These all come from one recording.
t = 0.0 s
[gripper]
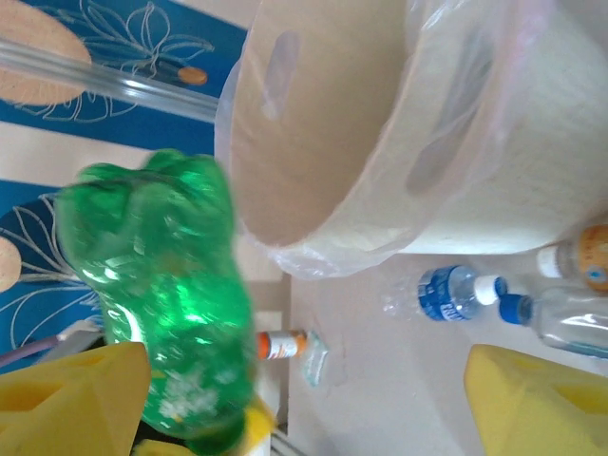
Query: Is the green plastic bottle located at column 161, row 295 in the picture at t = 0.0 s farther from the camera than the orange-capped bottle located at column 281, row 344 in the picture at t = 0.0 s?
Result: no
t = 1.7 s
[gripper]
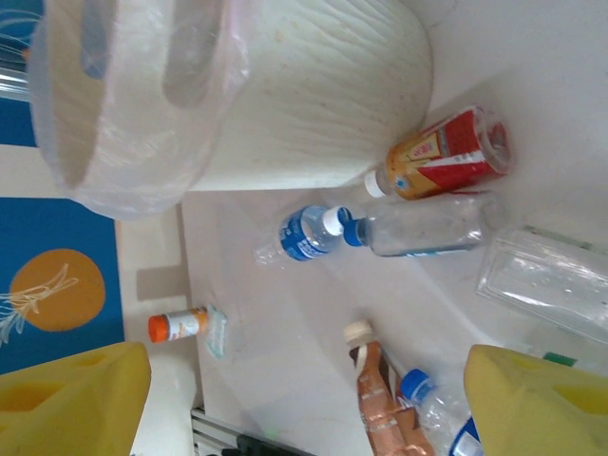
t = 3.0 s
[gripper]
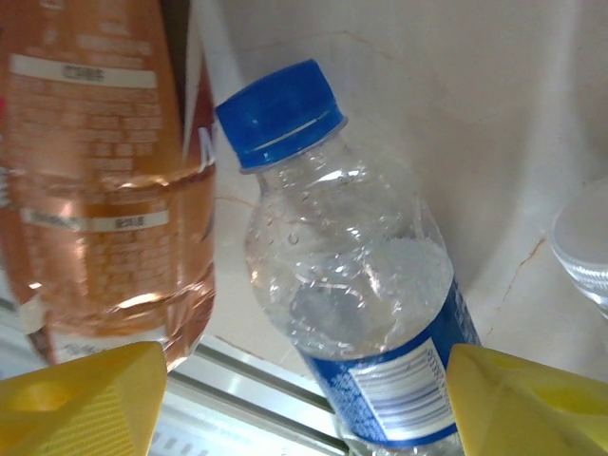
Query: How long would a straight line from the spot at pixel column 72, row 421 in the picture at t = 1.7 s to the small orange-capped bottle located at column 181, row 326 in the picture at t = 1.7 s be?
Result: Measured in 3D, the distance from the spot at pixel column 72, row 421 in the picture at t = 1.7 s to the small orange-capped bottle located at column 181, row 326 in the picture at t = 1.7 s is 0.699 metres.
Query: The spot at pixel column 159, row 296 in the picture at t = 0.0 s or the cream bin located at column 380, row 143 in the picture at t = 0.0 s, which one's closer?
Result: Of the cream bin located at column 380, row 143 in the picture at t = 0.0 s and the spot at pixel column 159, row 296 in the picture at t = 0.0 s, the camera is closer to the spot at pixel column 159, row 296 in the picture at t = 0.0 s.
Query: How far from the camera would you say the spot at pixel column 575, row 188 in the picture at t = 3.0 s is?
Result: From the look of it, the spot at pixel column 575, row 188 in the picture at t = 3.0 s is 0.125 metres from the camera.
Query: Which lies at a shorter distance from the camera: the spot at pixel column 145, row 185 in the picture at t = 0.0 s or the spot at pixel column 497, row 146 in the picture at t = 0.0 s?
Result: Of the spot at pixel column 145, row 185 in the picture at t = 0.0 s and the spot at pixel column 497, row 146 in the picture at t = 0.0 s, the one in front from the camera's view is the spot at pixel column 145, row 185 in the picture at t = 0.0 s.
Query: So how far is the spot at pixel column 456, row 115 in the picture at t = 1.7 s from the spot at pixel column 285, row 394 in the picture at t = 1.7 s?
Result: The Euclidean distance from the spot at pixel column 456, row 115 in the picture at t = 1.7 s to the spot at pixel column 285, row 394 in the picture at t = 1.7 s measures 0.467 metres.
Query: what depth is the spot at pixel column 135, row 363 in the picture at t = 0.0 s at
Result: The spot at pixel column 135, row 363 in the picture at t = 0.0 s has a depth from the camera of 0.088 metres.
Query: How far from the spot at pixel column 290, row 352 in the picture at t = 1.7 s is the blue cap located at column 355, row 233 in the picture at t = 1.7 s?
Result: Between the blue cap located at column 355, row 233 in the picture at t = 1.7 s and the spot at pixel column 290, row 352 in the picture at t = 1.7 s, the distance is 0.252 metres.
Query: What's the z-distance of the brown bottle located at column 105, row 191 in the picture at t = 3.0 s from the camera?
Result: Along the camera's viewing axis, the brown bottle located at column 105, row 191 in the picture at t = 3.0 s is 0.080 metres out.
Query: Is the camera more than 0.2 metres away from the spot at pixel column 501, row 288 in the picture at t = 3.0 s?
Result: no
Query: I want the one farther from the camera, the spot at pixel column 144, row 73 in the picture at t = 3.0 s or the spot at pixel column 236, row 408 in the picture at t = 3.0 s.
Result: Looking at the spot at pixel column 144, row 73 in the picture at t = 3.0 s and the spot at pixel column 236, row 408 in the picture at t = 3.0 s, the one further back is the spot at pixel column 236, row 408 in the picture at t = 3.0 s.
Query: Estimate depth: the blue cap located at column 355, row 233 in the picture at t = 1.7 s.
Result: In camera coordinates, the blue cap located at column 355, row 233 in the picture at t = 1.7 s has a depth of 0.402 metres.
